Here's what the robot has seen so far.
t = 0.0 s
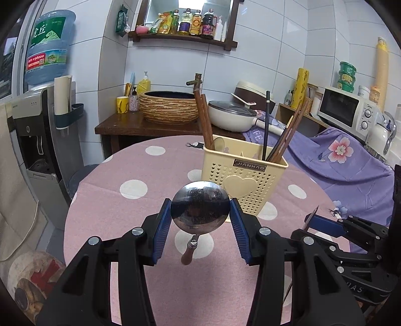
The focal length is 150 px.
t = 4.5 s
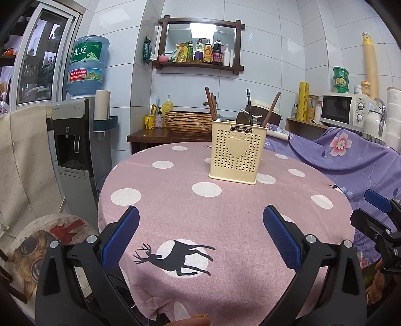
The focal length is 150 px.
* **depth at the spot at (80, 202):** 0.789 m
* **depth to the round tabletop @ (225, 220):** 0.263 m
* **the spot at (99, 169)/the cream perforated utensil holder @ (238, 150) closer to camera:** The cream perforated utensil holder @ (238, 150)
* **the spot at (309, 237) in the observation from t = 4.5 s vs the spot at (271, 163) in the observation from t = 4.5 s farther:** The spot at (271, 163) in the observation from t = 4.5 s
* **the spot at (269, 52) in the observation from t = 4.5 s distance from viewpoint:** 1.086 m
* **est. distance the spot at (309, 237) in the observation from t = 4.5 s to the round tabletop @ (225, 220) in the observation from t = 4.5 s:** 0.211 m
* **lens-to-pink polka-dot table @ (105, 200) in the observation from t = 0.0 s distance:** 0.295 m
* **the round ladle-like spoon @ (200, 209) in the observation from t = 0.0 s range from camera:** 0.111 m
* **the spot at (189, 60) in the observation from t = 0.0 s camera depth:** 0.940 m
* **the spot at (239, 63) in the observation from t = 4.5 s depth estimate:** 1.111 m
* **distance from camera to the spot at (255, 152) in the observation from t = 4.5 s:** 0.375 m
